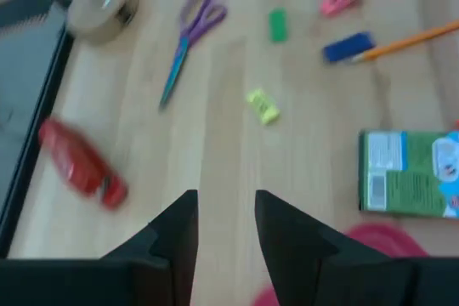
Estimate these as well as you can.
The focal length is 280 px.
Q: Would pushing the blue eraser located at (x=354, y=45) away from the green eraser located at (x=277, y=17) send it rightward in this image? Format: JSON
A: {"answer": "yes"}
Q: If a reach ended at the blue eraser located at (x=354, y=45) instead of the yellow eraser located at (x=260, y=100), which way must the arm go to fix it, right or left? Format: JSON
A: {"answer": "left"}
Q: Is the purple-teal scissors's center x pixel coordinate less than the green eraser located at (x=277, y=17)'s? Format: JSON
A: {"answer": "yes"}
